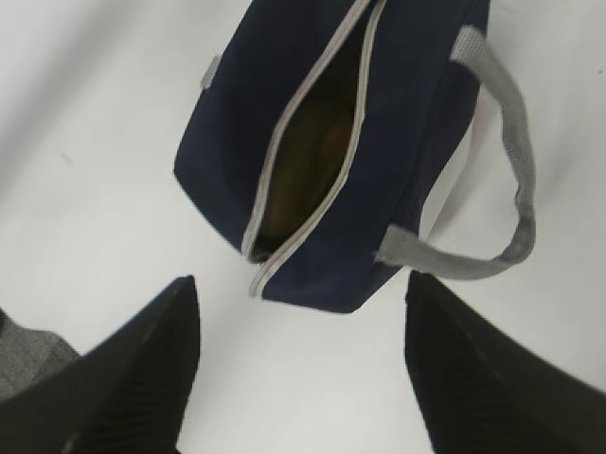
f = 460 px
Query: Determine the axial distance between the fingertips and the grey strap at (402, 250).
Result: 0.112 meters
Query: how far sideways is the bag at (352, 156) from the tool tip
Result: right by 0.033 meters
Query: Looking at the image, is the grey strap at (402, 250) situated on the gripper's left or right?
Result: right
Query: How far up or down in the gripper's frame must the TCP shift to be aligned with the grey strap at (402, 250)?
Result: down by 0.047 meters
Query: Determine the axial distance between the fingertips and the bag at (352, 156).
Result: 0.159 meters
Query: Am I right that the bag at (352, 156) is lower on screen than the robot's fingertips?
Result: no
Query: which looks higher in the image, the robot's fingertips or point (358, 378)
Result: the robot's fingertips
